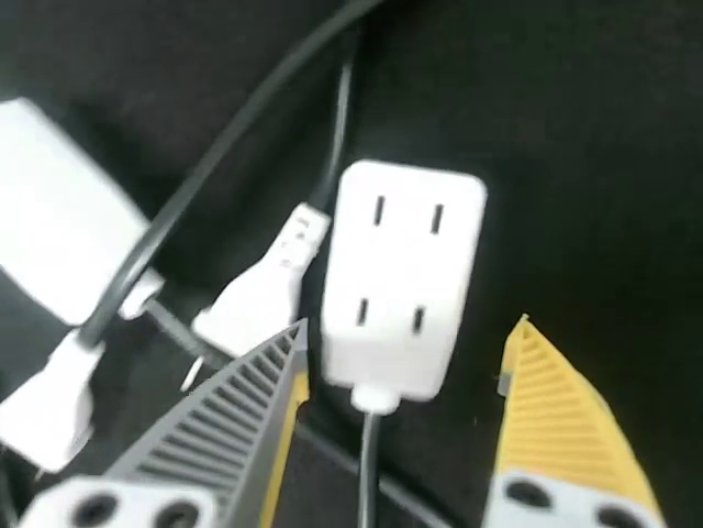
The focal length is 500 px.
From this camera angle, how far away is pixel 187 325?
13.2 cm

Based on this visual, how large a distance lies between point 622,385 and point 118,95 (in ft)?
0.490

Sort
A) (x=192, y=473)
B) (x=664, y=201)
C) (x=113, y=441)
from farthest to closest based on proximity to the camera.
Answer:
(x=113, y=441)
(x=664, y=201)
(x=192, y=473)

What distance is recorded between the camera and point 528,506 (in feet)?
0.241

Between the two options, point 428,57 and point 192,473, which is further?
point 428,57

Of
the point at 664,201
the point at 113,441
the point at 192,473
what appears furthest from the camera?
the point at 113,441

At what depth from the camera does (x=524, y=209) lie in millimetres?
121

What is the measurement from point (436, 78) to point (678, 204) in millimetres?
63

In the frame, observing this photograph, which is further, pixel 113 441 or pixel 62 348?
pixel 113 441

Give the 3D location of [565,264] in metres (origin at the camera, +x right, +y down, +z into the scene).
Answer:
(0.054, 0.002, 0.121)

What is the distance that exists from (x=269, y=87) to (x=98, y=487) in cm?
9.0

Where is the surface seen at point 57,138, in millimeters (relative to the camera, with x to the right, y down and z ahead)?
(-68, -29, 122)

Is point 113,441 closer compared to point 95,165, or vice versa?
point 95,165

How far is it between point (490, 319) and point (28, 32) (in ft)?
0.484

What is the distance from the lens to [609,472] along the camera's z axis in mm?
78

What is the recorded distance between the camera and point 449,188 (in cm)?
11.0

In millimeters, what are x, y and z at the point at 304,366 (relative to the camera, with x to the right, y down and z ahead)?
(-8, 25, 116)

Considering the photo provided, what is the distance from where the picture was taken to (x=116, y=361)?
14.2 cm

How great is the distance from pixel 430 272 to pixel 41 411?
4.11 inches

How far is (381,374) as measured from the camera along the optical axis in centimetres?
12.0

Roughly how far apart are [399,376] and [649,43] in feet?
0.313

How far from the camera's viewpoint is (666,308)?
0.391 feet

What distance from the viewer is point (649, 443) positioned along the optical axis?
0.403 feet
